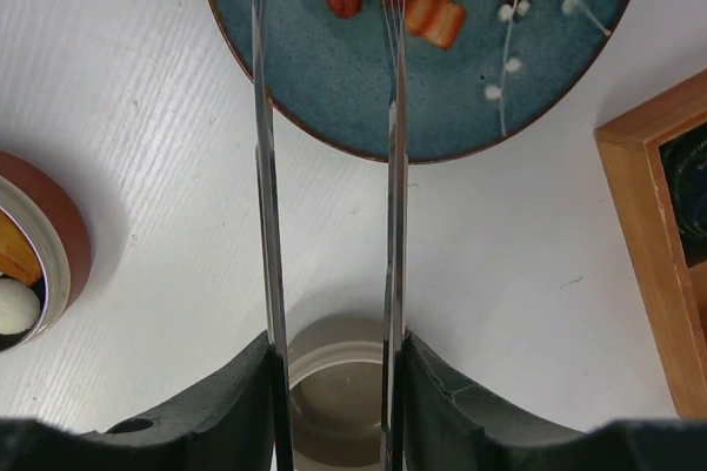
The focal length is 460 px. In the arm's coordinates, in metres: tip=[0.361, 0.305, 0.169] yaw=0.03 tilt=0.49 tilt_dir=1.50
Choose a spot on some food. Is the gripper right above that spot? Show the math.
Food: pixel (5, 308)
Going straight down, the gripper lands at: (325, 214)
Gap right in the picture ≈ -0.177 m
Gap up in the picture ≈ -0.038 m
Picture right, in the arm's axes = (cos(yaw), sin(yaw)) = (cos(0.03), sin(0.03)) = (1.000, 0.030)
Picture up, in the arm's axes = (-sin(yaw), cos(yaw)) = (-0.030, 1.000)
Move = gap right · picture right + gap up · picture up = -0.177 · (1.000, 0.030) + (-0.038) · (-0.030, 1.000) = (-0.176, -0.043) m
Target = tip + move = (0.361, 0.305) + (-0.176, -0.043) = (0.185, 0.262) m
Distance to move = √((-0.176)² + (-0.043)²) = 0.181 m
Lined up (within 0.02 m)? 0.181 ≥ 0.02, so no
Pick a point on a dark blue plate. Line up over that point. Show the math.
Dark blue plate: pixel (326, 67)
Going straight down, the gripper lands at: (325, 214)
Gap right in the picture ≈ 0.001 m
Gap up in the picture ≈ 0.084 m
Picture right, in the arm's axes = (cos(yaw), sin(yaw)) = (cos(0.03), sin(0.03)) = (1.000, 0.030)
Picture up, in the arm's axes = (-sin(yaw), cos(yaw)) = (-0.030, 1.000)
Move = gap right · picture right + gap up · picture up = 0.001 · (1.000, 0.030) + 0.084 · (-0.030, 1.000) = (-0.002, 0.084) m
Target = tip + move = (0.361, 0.305) + (-0.002, 0.084) = (0.359, 0.389) m
Distance to move = √((-0.002)² + 0.084²) = 0.084 m
Lined up before the move (within 0.02 m)? 0.084 ≥ 0.02, so no
